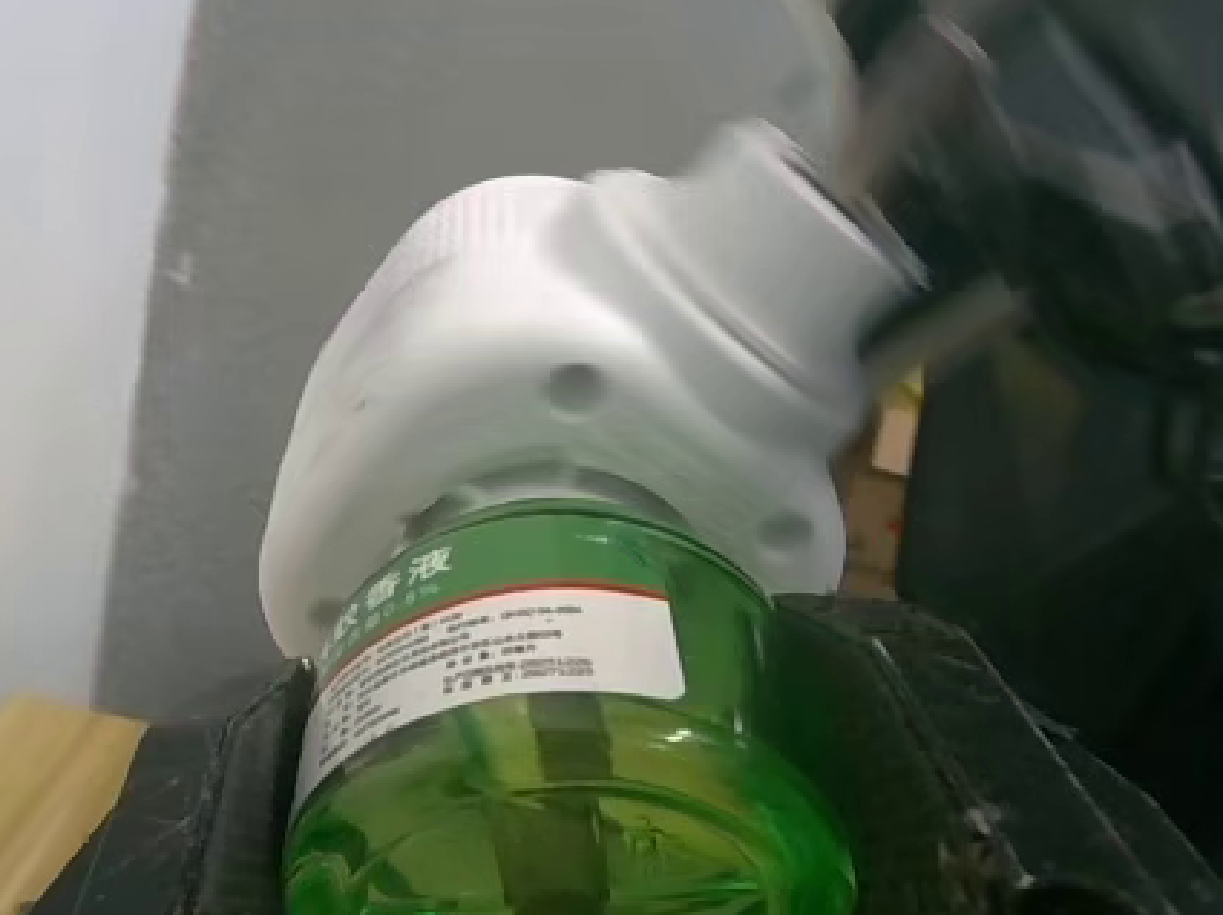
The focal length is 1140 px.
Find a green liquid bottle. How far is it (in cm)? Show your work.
Position in the image: (562, 858)
Opposite edges: (285, 875), (766, 724)
Apparent size = √((766 − 285)² + (875 − 724)²) = 504 px
Physical size ≈ 3.7 cm
Distance = focal length × physical size / apparent size = 1140 × 3.7 / 504 = 8.4 cm
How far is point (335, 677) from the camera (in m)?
0.09
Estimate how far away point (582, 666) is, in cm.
8.2
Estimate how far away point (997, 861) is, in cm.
6.4
